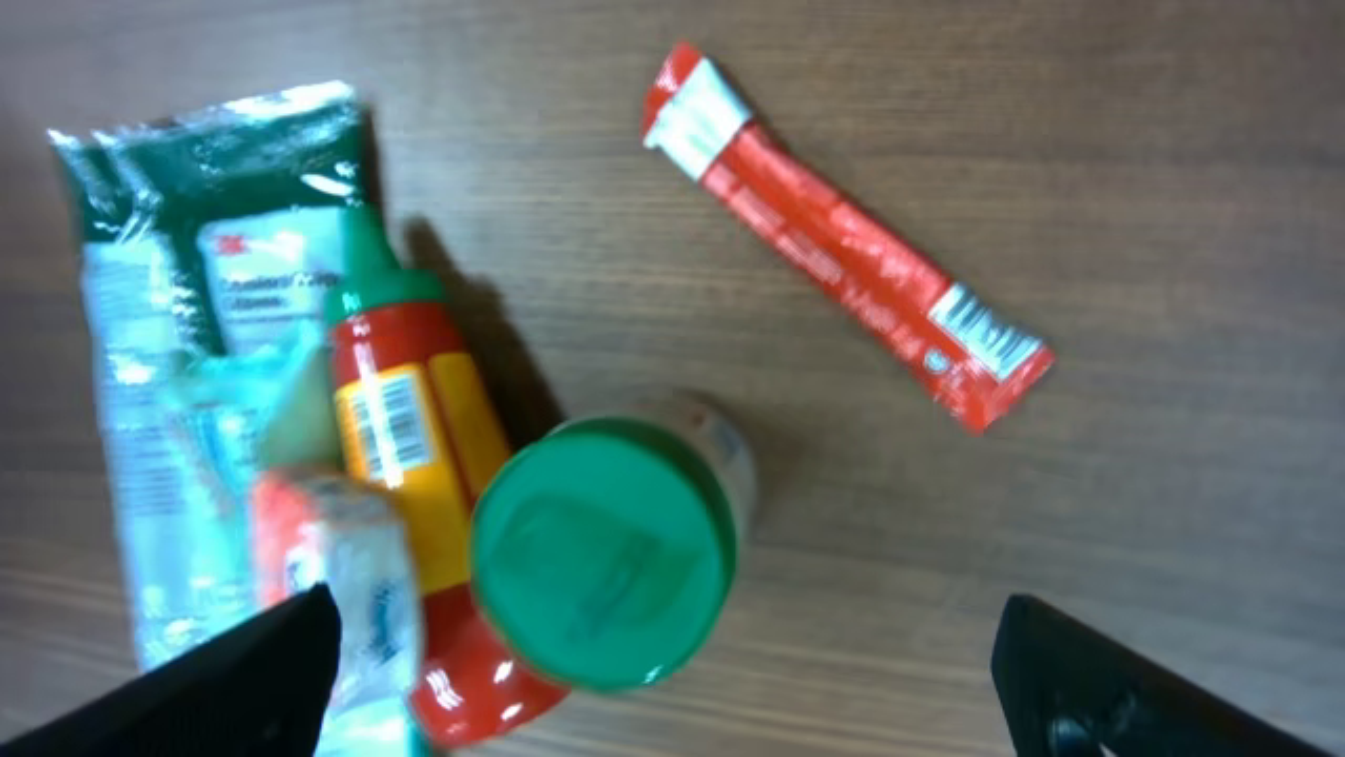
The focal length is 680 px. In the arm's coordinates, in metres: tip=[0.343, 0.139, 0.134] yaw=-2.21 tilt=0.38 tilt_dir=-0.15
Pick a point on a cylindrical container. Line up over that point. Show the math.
Cylindrical container: at (614, 512)
Where the gripper would land: (722, 490)
Offset right in the image ≈ -0.024 m
Offset up in the image ≈ -0.004 m
Image right, in the arm's axes = (cos(yaw), sin(yaw)) = (cos(-2.21), sin(-2.21)) = (-0.597, -0.803)
Image up, in the arm's axes = (-sin(yaw), cos(yaw)) = (0.803, -0.597)
Move = offset right · image right + offset up · image up = -0.024 · (-0.597, -0.803) + (-0.004) · (0.803, -0.597) = (0.011, 0.022) m
Target = tip + move = (0.343, 0.139) + (0.011, 0.022) = (0.354, 0.161) m
Length of the move = √(0.011² + 0.022²) = 0.025 m
Lined up before moving (within 0.02 m)? 0.025 ≥ 0.02, so no
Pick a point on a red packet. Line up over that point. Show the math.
Red packet: at (974, 356)
Where the gripper would land: (722, 490)
Offset right in the image ≈ 0.071 m
Offset up in the image ≈ 0.030 m
Image right, in the arm's axes = (cos(yaw), sin(yaw)) = (cos(-2.21), sin(-2.21)) = (-0.597, -0.803)
Image up, in the arm's axes = (-sin(yaw), cos(yaw)) = (0.803, -0.597)
Move = offset right · image right + offset up · image up = 0.071 · (-0.597, -0.803) + 0.030 · (0.803, -0.597) = (-0.018, -0.075) m
Target = tip + move = (0.343, 0.139) + (-0.018, -0.075) = (0.325, 0.064) m
Length of the move = √((-0.018)² + (-0.075)²) = 0.077 m
Lined up before moving (within 0.02 m)? 0.077 ≥ 0.02, so no
